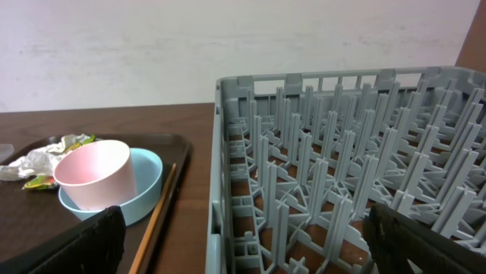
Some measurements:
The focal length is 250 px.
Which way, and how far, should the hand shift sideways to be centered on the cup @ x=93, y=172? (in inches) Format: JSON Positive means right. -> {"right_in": -6.9}
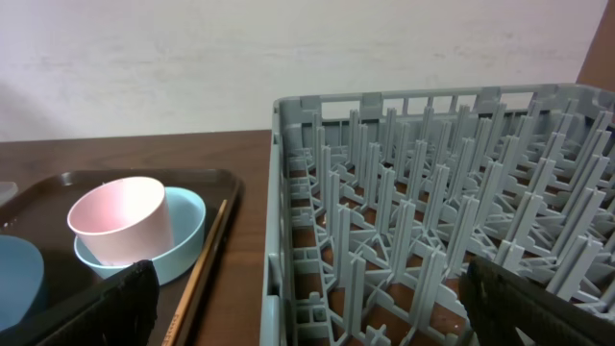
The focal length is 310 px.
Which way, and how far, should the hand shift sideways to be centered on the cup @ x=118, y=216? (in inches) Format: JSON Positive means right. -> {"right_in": -6.9}
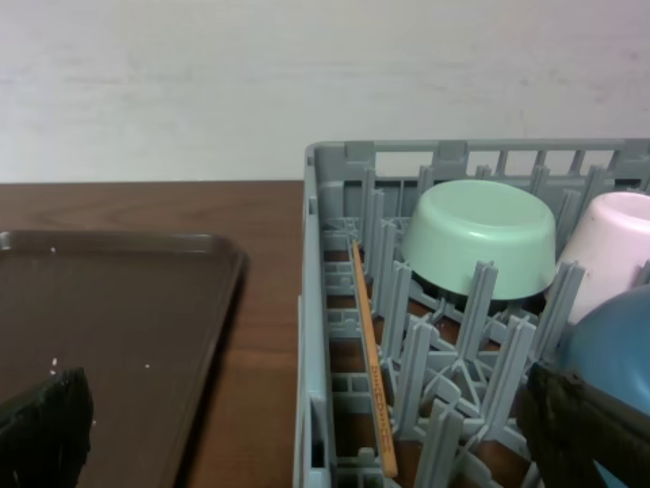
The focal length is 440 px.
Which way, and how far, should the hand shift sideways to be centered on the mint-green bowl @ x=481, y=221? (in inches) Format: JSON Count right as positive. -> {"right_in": 5.0}
